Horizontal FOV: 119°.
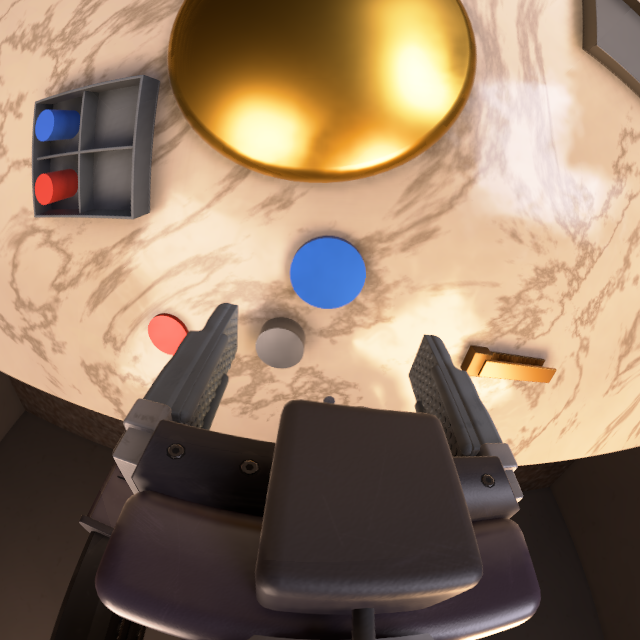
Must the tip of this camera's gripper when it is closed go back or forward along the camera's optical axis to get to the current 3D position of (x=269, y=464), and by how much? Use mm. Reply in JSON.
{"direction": "back", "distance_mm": 94}

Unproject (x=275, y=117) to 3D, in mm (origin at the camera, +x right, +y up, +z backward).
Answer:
(-33, 151, -194)

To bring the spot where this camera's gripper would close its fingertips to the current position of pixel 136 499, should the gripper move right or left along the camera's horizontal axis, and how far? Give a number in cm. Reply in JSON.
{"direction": "left", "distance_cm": 4.2}

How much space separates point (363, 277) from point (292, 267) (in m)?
0.064

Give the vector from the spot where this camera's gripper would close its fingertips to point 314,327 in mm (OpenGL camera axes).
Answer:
(-10, 4, -153)

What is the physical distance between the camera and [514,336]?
1.012ft

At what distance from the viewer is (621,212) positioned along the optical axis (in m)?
0.223

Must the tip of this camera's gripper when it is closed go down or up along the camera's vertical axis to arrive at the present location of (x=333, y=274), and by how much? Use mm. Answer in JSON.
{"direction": "up", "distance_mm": 52}

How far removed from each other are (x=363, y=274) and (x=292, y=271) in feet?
0.208

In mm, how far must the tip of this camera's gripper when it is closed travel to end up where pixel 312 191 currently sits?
150

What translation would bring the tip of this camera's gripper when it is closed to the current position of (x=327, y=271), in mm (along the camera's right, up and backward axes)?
(2, 55, -113)

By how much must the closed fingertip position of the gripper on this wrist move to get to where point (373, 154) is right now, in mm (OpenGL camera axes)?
(35, 136, -48)

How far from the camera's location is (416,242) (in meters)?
0.264

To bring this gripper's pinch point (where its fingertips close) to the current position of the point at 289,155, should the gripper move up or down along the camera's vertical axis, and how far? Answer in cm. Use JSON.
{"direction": "up", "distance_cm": 13.5}

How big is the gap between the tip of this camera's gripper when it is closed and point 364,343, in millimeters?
166

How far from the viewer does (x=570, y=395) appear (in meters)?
0.357

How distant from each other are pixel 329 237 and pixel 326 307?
0.066m

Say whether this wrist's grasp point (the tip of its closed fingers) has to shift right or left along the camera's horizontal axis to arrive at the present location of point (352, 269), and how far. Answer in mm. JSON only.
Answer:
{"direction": "right", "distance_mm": 24}

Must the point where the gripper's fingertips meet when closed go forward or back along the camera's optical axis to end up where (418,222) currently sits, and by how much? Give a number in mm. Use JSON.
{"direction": "forward", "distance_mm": 97}

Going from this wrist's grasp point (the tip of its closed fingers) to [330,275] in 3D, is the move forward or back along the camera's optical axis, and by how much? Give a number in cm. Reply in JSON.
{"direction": "forward", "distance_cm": 11.4}
